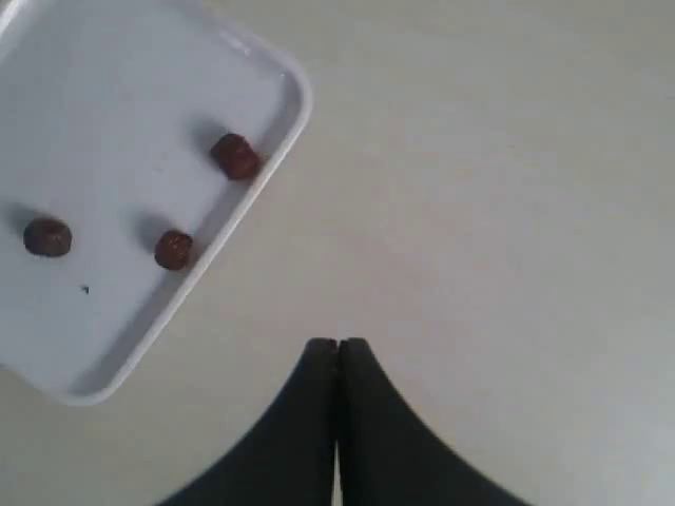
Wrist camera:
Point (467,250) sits 33 cm from the camera.
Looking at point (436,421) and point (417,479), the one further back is point (436,421).
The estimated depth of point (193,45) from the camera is 33 cm.
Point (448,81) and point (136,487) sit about 33 cm from each other.
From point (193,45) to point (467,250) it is 22 cm.
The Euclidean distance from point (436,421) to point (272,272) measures 14 cm.
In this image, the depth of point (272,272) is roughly 33 cm.
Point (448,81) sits 33 cm from the camera.
